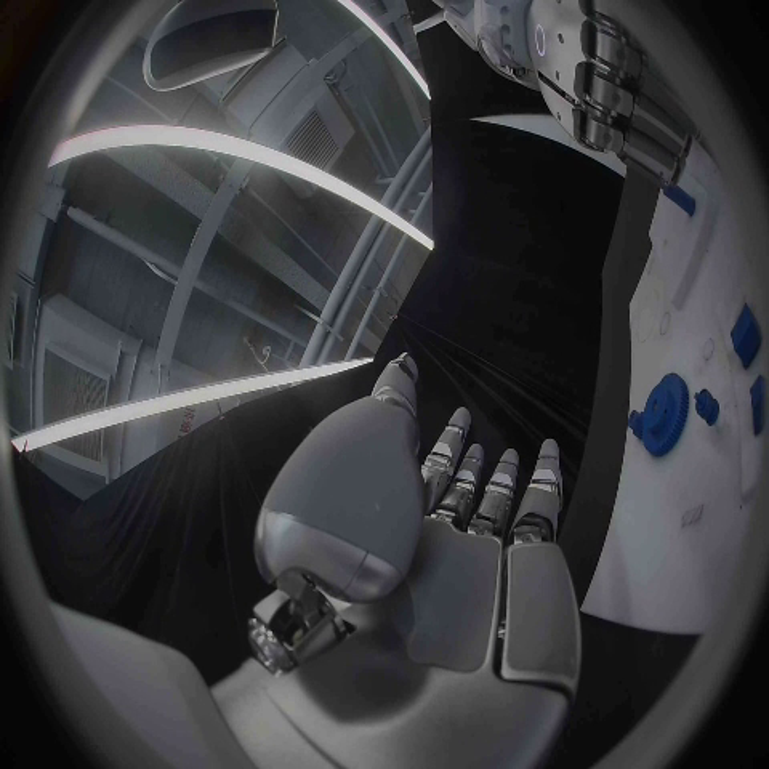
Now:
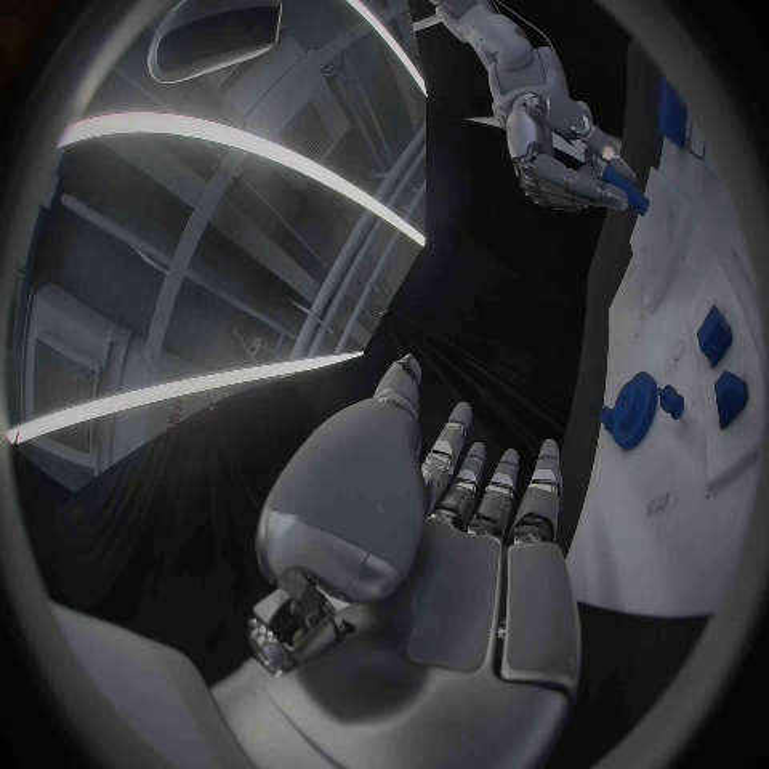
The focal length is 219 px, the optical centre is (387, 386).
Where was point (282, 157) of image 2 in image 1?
[288, 166]
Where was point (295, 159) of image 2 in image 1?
[301, 167]
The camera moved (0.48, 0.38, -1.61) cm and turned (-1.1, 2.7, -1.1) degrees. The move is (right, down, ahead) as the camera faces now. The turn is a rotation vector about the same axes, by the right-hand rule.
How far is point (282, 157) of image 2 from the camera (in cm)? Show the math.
In image 1: (288, 166)
Lens distortion: too large to triangulate
Depth by eye ≈ 95.2 cm
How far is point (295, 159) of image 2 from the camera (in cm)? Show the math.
In image 1: (301, 167)
Lens distortion: too large to triangulate
Depth by eye ≈ 100.6 cm
